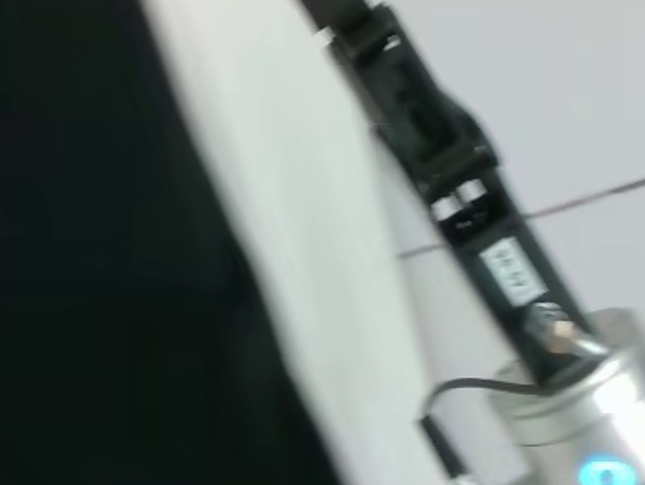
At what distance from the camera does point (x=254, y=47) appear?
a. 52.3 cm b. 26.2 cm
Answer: a
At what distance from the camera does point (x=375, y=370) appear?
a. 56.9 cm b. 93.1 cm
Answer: a
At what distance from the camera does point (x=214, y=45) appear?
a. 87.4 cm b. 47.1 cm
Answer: b
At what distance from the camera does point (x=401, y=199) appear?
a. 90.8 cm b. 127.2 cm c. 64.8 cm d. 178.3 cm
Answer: c
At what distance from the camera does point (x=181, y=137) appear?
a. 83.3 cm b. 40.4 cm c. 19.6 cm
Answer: b
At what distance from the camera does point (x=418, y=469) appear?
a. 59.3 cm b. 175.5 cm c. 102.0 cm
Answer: a
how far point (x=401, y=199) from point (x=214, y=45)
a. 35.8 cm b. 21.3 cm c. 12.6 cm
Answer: b
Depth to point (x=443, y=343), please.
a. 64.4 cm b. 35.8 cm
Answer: a
